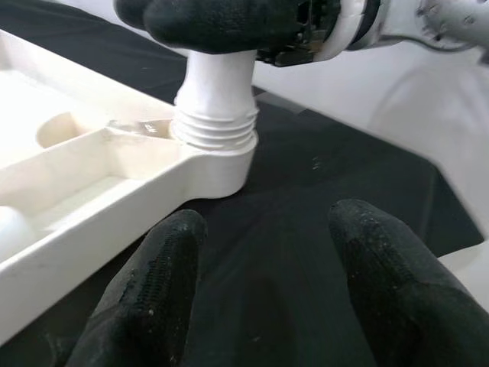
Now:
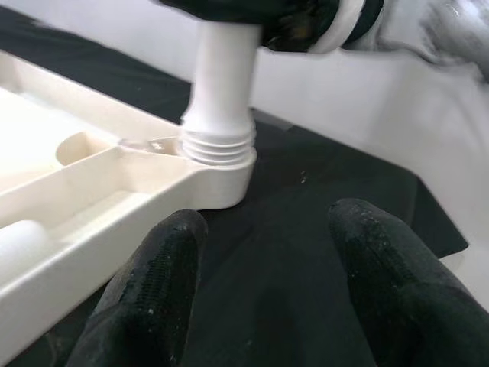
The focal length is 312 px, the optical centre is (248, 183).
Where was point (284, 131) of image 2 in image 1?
[295, 114]
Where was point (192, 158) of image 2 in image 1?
[188, 143]
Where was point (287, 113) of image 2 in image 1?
[298, 95]
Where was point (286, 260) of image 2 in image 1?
[288, 255]
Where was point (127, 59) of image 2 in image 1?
[131, 36]
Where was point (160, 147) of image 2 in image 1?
[153, 129]
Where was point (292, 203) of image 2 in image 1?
[298, 193]
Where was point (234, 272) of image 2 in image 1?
[232, 268]
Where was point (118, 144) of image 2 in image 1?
[106, 126]
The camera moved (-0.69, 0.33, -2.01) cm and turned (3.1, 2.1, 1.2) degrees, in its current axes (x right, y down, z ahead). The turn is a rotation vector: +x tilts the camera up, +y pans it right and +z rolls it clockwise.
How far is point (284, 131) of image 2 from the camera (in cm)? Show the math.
Same point in image 1: (295, 114)
Lens distortion: small
Without the rotation = (295, 114) rotated by (-3.1, -2.1, -1.2) degrees = (282, 131)
Parallax in x = 282 - 284 = -2 px, too small to triangulate
Estimated depth ~ 41.1 cm
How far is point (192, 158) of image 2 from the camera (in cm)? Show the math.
Same point in image 1: (188, 143)
Lens distortion: small
Without the rotation = (188, 143) rotated by (-3.1, -2.1, -1.2) degrees = (176, 161)
Parallax in x = 176 - 192 = -16 px
Pixels from centre = 176 - 248 = -72 px
Depth = (focal length * move right - pixels from centre * move ahead) / parallax = (312 * (-0.69) - (-72) * (-2.01)) / (-16) = (-215.28 - 144.72) / (-16) = -360 / (-16) = 22.5 cm
